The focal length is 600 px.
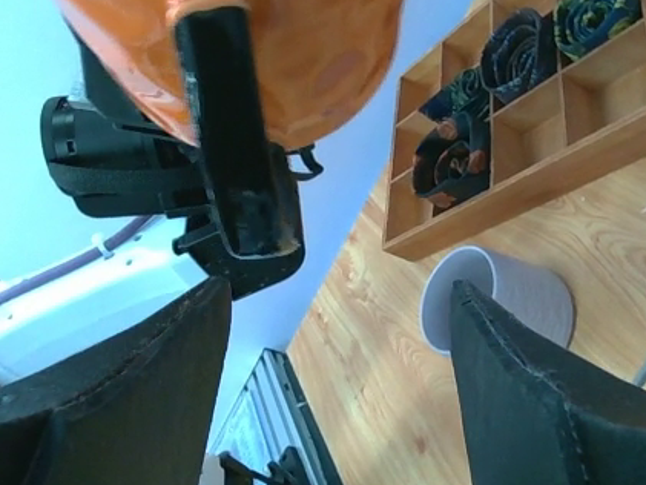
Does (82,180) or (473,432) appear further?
(82,180)

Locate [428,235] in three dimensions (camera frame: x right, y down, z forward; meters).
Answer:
(0.113, -0.008, 0.633)

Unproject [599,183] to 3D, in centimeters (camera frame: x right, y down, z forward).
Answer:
(23.8, -5.1, 49.6)

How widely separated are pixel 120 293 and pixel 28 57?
1.505 ft

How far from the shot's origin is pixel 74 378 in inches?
3.47

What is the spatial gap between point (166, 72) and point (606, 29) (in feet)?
1.526

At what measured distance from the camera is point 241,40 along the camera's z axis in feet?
0.324

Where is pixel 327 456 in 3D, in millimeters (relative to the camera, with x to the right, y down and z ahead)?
(6, 256, 726)

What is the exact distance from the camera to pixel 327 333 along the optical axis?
32.43 inches

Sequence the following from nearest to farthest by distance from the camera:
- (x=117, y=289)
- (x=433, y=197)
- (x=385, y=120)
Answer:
(x=117, y=289)
(x=433, y=197)
(x=385, y=120)

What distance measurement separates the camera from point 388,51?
0.488 feet

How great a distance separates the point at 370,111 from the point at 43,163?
0.434 metres

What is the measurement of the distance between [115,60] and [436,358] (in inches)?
21.13

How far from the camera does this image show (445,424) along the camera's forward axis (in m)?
0.564

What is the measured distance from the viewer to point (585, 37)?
0.501 m

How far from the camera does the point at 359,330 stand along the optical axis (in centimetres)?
75.5

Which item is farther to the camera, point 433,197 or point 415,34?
point 415,34

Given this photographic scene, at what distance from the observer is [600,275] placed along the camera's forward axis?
46.5cm

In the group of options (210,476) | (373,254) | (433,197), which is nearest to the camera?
(433,197)

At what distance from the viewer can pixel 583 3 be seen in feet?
1.692

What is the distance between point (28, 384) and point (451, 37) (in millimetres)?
704

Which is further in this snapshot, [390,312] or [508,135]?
[390,312]

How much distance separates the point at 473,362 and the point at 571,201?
44.8 centimetres
